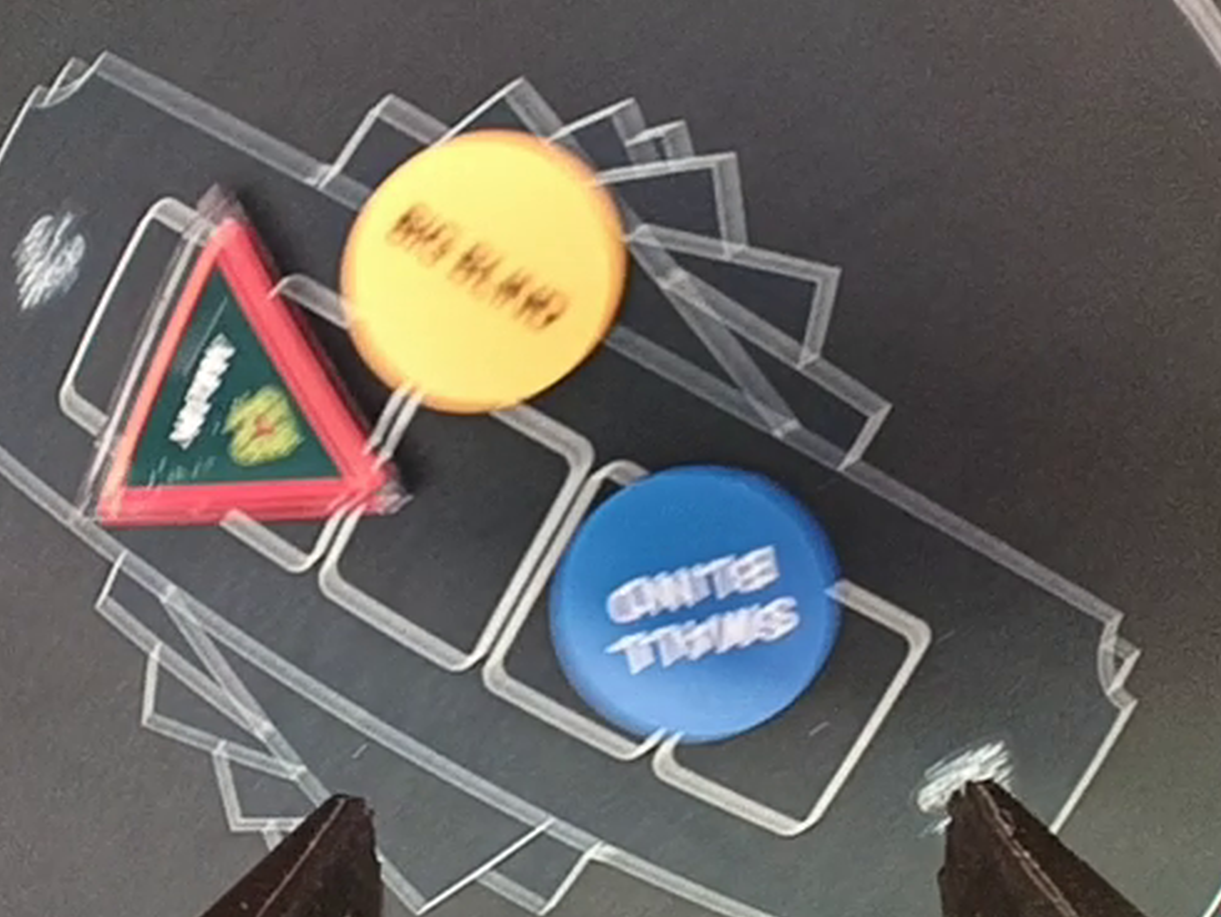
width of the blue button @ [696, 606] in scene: 5 cm
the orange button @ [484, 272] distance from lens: 15 cm
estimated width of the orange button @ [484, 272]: 5 cm
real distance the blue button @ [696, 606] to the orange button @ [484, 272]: 7 cm
